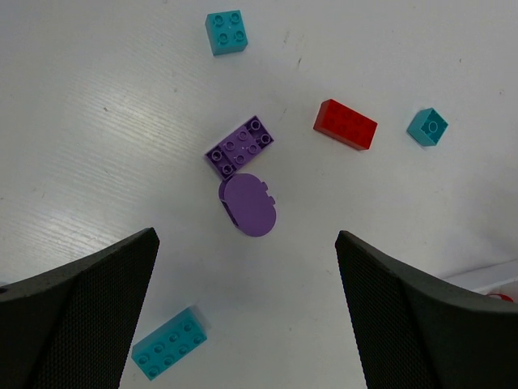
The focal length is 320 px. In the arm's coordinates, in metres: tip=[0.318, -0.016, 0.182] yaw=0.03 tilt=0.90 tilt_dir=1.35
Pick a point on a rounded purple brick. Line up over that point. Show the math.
Rounded purple brick: pixel (249, 204)
Going straight down, the gripper lands at: (200, 209)
Offset right in the image ≈ 0.041 m
Offset up in the image ≈ 0.007 m
Image right, in the arm's axes = (cos(yaw), sin(yaw)) = (cos(0.03), sin(0.03)) = (1.000, 0.030)
Image up, in the arm's axes = (-sin(yaw), cos(yaw)) = (-0.030, 1.000)
Move = offset right × image right + offset up × image up = 0.041 × (1.000, 0.030) + 0.007 × (-0.030, 1.000) = (0.041, 0.008) m
Goal = tip + move = (0.318, -0.016) + (0.041, 0.008) = (0.359, -0.008) m
Length of the move = √(0.041² + 0.008²) = 0.042 m
Lined up already (within 0.02 m)? 0.042 ≥ 0.02, so no
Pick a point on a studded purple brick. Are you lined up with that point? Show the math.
Studded purple brick: pixel (243, 146)
Going straight down, the gripper lands at: (200, 209)
Offset right in the image ≈ 0.037 m
Offset up in the image ≈ 0.062 m
Image right, in the arm's axes = (cos(yaw), sin(yaw)) = (cos(0.03), sin(0.03)) = (1.000, 0.030)
Image up, in the arm's axes = (-sin(yaw), cos(yaw)) = (-0.030, 1.000)
Move = offset right × image right + offset up × image up = 0.037 × (1.000, 0.030) + 0.062 × (-0.030, 1.000) = (0.035, 0.063) m
Goal = tip + move = (0.318, -0.016) + (0.035, 0.063) = (0.353, 0.047) m
Length of the move = √(0.035² + 0.063²) = 0.072 m
Lined up (within 0.02 m)? 0.072 ≥ 0.02, so no
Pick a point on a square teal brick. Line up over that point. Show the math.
Square teal brick: pixel (227, 32)
Going straight down, the gripper lands at: (200, 209)
Offset right in the image ≈ 0.019 m
Offset up in the image ≈ 0.166 m
Image right, in the arm's axes = (cos(yaw), sin(yaw)) = (cos(0.03), sin(0.03)) = (1.000, 0.030)
Image up, in the arm's axes = (-sin(yaw), cos(yaw)) = (-0.030, 1.000)
Move = offset right × image right + offset up × image up = 0.019 × (1.000, 0.030) + 0.166 × (-0.030, 1.000) = (0.014, 0.167) m
Goal = tip + move = (0.318, -0.016) + (0.014, 0.167) = (0.332, 0.151) m
Length of the move = √(0.014² + 0.167²) = 0.168 m
Lined up already (within 0.02 m)? 0.168 ≥ 0.02, so no
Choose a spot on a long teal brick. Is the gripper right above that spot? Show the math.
Long teal brick: pixel (169, 354)
Going straight down, the gripper lands at: (200, 209)
Offset right in the image ≈ -0.030 m
Offset up in the image ≈ -0.134 m
Image right, in the arm's axes = (cos(yaw), sin(yaw)) = (cos(0.03), sin(0.03)) = (1.000, 0.030)
Image up, in the arm's axes = (-sin(yaw), cos(yaw)) = (-0.030, 1.000)
Move = offset right × image right + offset up × image up = -0.030 × (1.000, 0.030) + (-0.134) × (-0.030, 1.000) = (-0.026, -0.135) m
Goal = tip + move = (0.318, -0.016) + (-0.026, -0.135) = (0.292, -0.151) m
Length of the move = √((-0.026)² + (-0.135)²) = 0.137 m
Lined up (within 0.02 m)? 0.137 ≥ 0.02, so no
